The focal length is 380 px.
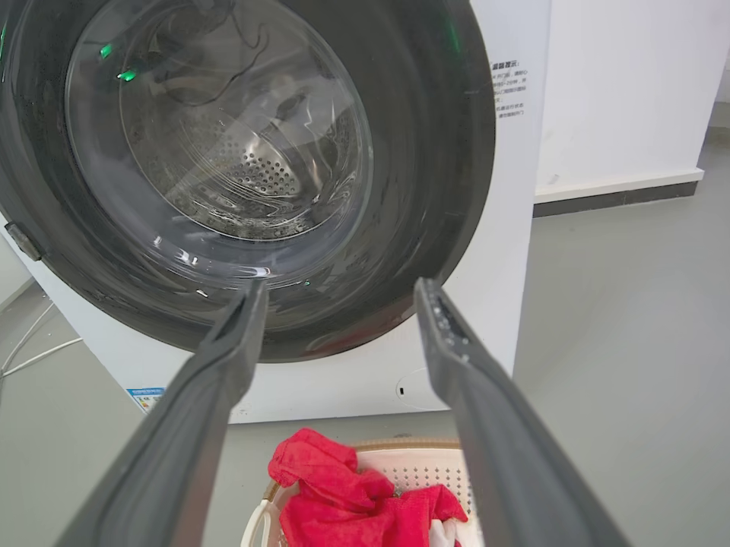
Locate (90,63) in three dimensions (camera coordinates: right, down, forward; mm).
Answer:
(-253, -195, 316)

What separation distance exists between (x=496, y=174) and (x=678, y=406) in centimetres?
52.0

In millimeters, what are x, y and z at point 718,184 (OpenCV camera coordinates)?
(987, -248, 1079)

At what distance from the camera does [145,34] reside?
0.32 meters

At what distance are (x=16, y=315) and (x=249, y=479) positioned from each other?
1119 millimetres

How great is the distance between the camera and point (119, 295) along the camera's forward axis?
428mm

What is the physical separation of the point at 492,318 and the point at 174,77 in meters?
0.46

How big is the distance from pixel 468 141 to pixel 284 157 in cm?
20.7

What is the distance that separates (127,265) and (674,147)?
1249 millimetres

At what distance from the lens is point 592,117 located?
0.93m

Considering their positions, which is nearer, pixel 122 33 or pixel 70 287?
pixel 122 33

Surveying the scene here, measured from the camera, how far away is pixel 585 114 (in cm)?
92.7

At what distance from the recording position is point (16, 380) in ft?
2.94

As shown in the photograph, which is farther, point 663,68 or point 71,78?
point 663,68

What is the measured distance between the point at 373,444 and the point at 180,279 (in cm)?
31.0

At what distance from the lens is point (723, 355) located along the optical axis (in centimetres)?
65.8

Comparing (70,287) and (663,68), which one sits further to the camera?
(663,68)

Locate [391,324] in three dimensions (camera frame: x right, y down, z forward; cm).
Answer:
(2.8, 5.8, 43.1)

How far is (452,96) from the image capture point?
29.0 cm

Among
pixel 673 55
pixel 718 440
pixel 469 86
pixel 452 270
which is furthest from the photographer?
pixel 673 55

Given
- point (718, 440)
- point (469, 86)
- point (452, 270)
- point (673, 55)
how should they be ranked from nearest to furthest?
point (469, 86) < point (452, 270) < point (718, 440) < point (673, 55)

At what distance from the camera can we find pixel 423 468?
1.558 feet

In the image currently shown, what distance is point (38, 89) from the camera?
307 millimetres
